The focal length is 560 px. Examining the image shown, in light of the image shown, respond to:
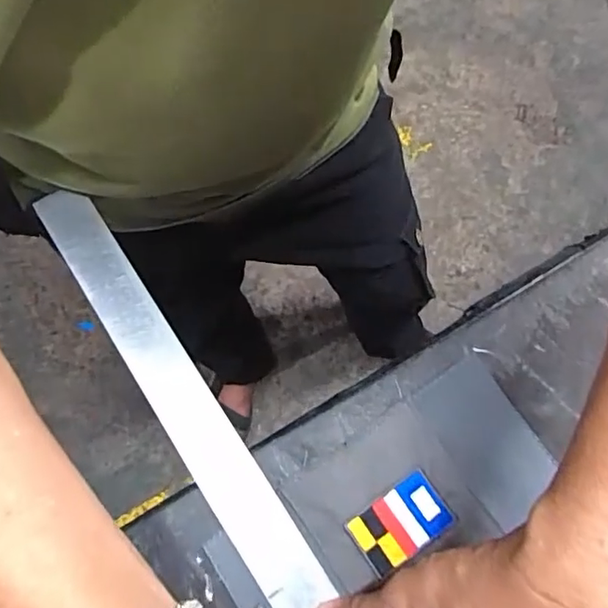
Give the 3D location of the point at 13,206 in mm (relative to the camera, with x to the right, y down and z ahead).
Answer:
(-204, -68, 391)

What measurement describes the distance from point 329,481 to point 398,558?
0.050m

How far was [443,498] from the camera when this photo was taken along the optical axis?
0.945 feet

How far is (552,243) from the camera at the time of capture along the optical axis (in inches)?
52.55

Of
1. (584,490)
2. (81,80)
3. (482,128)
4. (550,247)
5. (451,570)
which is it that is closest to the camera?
(584,490)

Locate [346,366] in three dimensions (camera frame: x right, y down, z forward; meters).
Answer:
(0.093, 0.135, 1.213)

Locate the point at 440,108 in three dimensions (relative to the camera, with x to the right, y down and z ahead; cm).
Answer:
(36.5, -52.4, 149.3)

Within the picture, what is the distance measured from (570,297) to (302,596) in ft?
0.738

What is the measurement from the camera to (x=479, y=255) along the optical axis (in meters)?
1.332

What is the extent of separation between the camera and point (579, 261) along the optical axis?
0.343m

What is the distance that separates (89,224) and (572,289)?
0.291 meters

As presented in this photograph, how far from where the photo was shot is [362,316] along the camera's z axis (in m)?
0.940

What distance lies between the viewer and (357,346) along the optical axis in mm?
1237

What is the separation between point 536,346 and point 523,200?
1.151 metres

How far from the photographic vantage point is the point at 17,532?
195 mm

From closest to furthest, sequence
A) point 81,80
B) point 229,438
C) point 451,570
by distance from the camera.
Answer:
point 451,570 < point 81,80 < point 229,438

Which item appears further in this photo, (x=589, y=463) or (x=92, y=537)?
(x=92, y=537)

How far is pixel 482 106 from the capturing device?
1493 millimetres

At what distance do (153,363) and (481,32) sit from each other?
159.5 centimetres

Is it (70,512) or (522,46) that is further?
(522,46)

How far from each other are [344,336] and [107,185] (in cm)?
95.0

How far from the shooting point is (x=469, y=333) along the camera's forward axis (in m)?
0.321

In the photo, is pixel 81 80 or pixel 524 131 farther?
pixel 524 131
